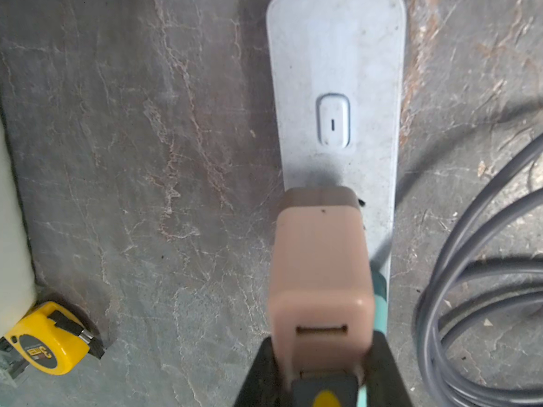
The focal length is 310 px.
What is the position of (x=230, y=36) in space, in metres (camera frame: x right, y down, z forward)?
(-0.016, -0.066, 0.131)

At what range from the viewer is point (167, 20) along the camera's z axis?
13.7 cm

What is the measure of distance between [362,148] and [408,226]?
2.42 inches

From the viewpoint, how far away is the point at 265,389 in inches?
2.88

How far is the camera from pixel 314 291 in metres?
0.07

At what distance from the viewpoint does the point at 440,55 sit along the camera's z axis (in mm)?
106

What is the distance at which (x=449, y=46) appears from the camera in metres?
0.10

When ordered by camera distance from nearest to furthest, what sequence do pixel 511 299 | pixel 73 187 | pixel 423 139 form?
1. pixel 423 139
2. pixel 511 299
3. pixel 73 187

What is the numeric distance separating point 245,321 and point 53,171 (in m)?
0.15

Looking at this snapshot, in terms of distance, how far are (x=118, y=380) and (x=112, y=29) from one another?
0.31 meters

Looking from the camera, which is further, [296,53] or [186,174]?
[186,174]

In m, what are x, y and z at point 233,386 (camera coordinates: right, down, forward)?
(-0.028, 0.142, 0.279)

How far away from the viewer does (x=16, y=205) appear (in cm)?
22.6

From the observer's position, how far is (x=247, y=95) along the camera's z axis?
142 mm

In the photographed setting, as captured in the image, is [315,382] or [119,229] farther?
[119,229]

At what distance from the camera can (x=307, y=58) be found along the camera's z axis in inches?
3.88

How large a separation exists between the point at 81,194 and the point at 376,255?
183 mm

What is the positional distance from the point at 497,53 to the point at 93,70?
0.18 meters

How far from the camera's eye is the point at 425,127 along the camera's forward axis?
121 millimetres

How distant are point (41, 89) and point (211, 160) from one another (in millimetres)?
97

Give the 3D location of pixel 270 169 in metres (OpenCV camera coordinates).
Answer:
(0.001, -0.017, 0.158)

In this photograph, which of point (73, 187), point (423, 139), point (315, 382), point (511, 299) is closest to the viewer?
point (315, 382)
